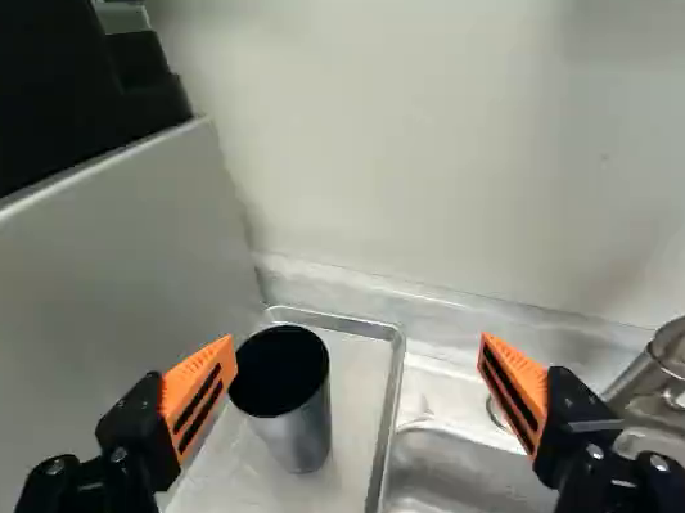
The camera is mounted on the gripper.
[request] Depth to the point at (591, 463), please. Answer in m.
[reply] 0.092 meters
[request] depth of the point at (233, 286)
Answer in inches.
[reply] 15.7 inches
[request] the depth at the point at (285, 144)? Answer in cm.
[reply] 38.8 centimeters
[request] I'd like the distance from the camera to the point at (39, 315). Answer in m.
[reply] 0.197 meters
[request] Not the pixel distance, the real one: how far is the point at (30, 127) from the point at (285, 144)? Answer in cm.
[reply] 23.7 centimeters
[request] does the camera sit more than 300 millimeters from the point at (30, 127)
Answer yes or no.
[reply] No
